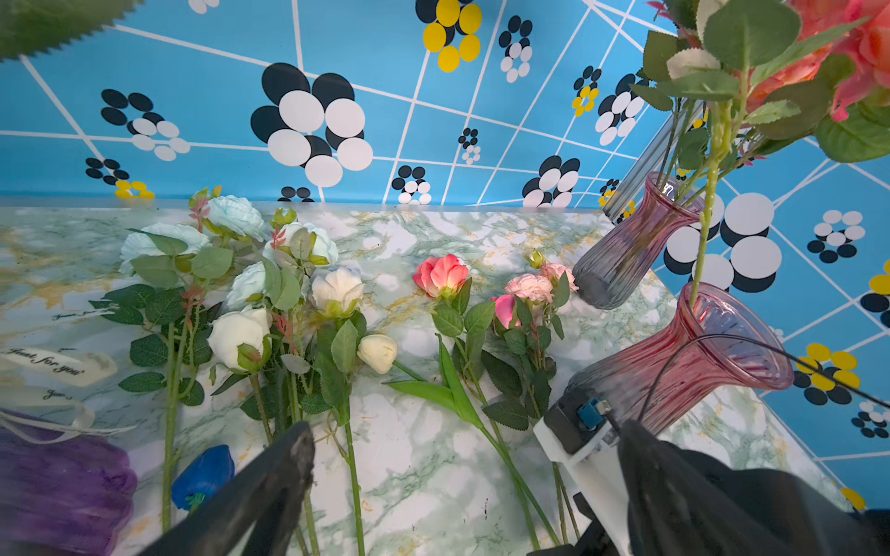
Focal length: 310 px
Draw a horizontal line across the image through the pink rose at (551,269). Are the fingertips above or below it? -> The fingertips appear below the pink rose at (551,269) in the image.
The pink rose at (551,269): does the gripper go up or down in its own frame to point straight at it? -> It's down.
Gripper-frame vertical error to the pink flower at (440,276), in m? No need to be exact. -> Go 0.13 metres down.
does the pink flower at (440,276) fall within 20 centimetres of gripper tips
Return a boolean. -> False
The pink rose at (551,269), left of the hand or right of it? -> The answer is right.
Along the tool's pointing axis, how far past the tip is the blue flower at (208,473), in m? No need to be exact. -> 0.09 metres along the approach axis.
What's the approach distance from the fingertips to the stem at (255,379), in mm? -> 163 millimetres in the pointing direction.
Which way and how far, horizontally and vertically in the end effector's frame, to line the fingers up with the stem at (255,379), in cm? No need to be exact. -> Move the gripper 20 centimetres to the left and 15 centimetres down.
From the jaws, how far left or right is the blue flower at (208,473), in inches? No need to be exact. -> Looks like 8 inches to the left.
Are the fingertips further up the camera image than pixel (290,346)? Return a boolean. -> False.
